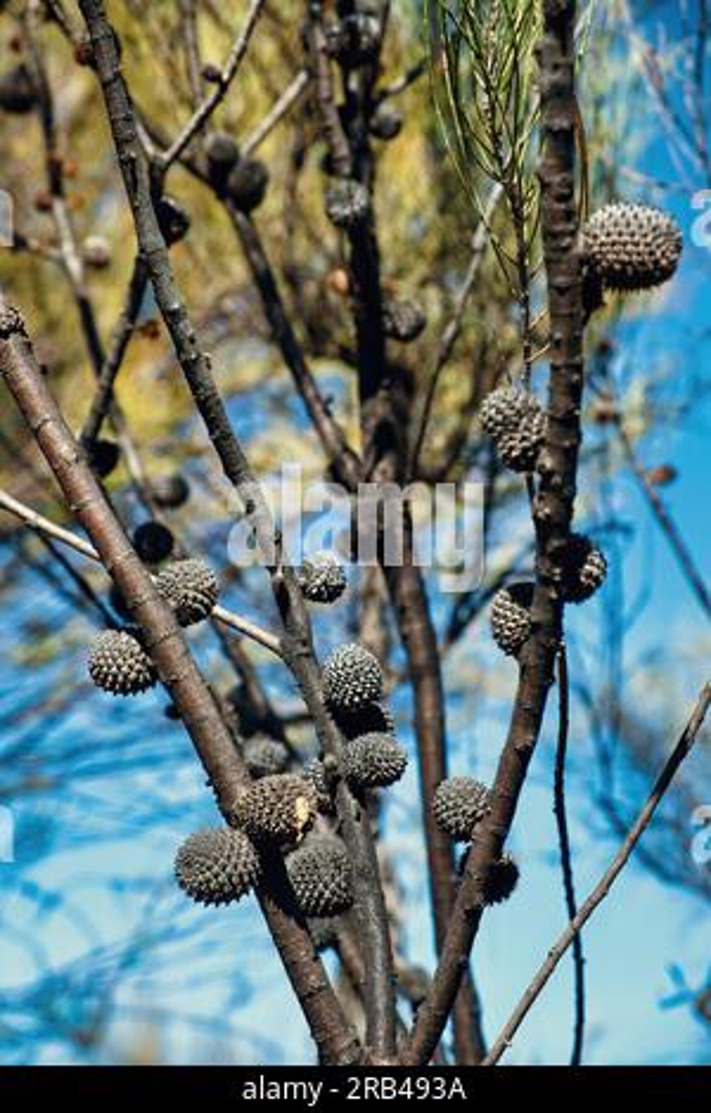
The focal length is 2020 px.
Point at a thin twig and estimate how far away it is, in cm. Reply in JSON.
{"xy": [567, 839], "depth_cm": 58.3}
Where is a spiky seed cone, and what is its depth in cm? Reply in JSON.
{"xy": [631, 247], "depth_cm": 50.5}
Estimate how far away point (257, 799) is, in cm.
57.2
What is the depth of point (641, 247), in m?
0.51
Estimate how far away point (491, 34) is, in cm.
58.0
